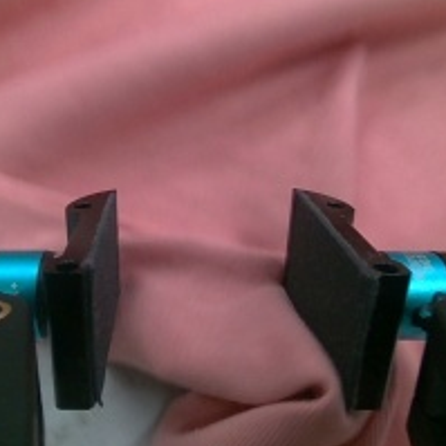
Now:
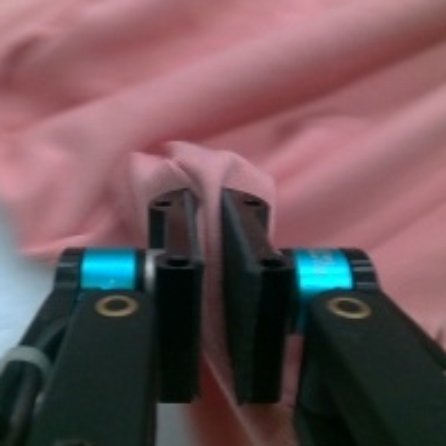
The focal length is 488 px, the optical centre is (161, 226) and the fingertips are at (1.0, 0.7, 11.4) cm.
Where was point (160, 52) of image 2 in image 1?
[18, 42]
